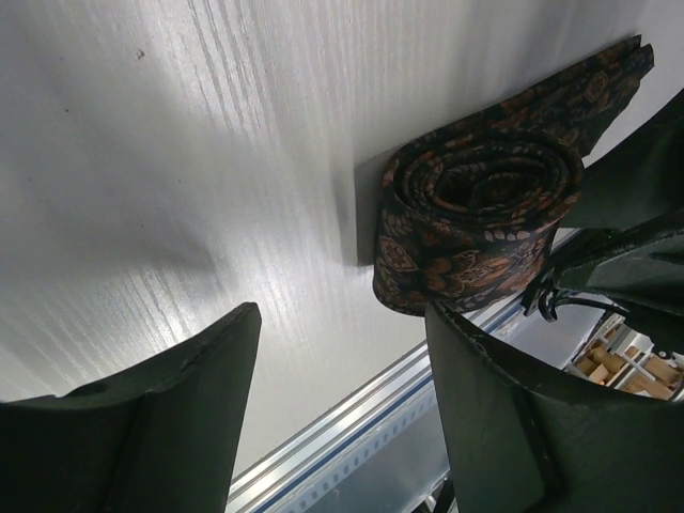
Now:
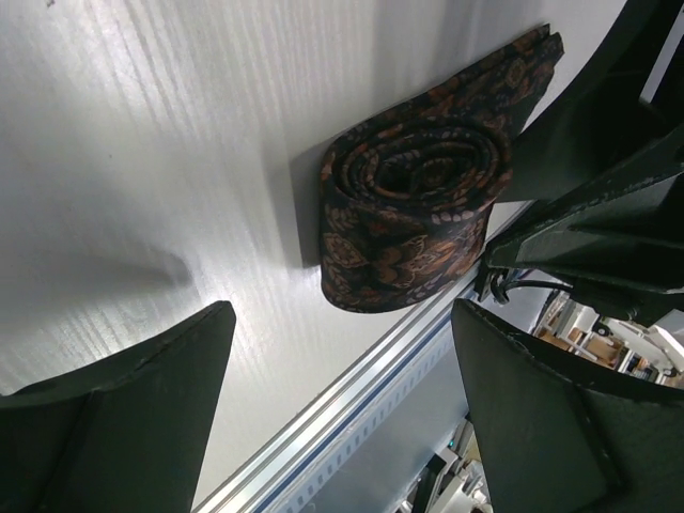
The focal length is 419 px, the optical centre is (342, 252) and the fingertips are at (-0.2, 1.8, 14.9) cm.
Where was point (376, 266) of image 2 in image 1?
[426, 273]
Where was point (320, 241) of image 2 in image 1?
[375, 242]
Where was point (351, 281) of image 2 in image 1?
[401, 284]
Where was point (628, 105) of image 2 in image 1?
out of view
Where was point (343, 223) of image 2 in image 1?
[398, 230]
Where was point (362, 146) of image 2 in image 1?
[428, 154]
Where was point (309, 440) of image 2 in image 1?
[340, 432]
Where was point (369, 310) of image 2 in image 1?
[416, 313]
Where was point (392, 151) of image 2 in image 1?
[458, 161]
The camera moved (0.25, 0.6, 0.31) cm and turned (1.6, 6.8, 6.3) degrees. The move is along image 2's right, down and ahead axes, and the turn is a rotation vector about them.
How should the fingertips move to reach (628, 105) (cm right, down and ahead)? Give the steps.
Same point in image 1: out of view, so can't triangulate
Depth ≈ 19.1 cm
Right of the camera ≈ 13.3 cm
Down from the camera ≈ -6.8 cm
From the fingertips = (right, down, depth) - fingertips = (13.3, -6.8, 19.1) - (-0.2, 1.8, 14.9) = (13.5, -8.6, 4.2) cm
Between the fingers? no
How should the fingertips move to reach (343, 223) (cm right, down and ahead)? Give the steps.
Same point in image 1: (398, 230)
Lens distortion: small
With the camera's turn undone = (398, 230) rotated by (-1.6, -6.8, -6.3) degrees = (346, 239)
Disparity in y = 239 - 223 = 16 px
Pixels from centre = 239 - 252 = -13 px
Depth = (focal length × move down - pixels from centre × move ahead) / disparity = (419 × 0.6 - (-13) × 0.31) / 16 = (251.4 - (-4.03)) / 16 = 255.43 / 16 = 16.0 cm
Right of the camera = (x - centre x) × depth / focal length = (343 - 342) × 16.0 / 419 = 0.0 cm
Down from the camera = (y - centre y) × depth / focal length = (223 - 252) × 16.0 / 419 = -1.1 cm
From the fingertips = (right, down, depth) - fingertips = (0.0, -1.1, 16.0) - (-0.2, 1.8, 14.9) = (0.2, -2.9, 1.1) cm
Between the fingers? no
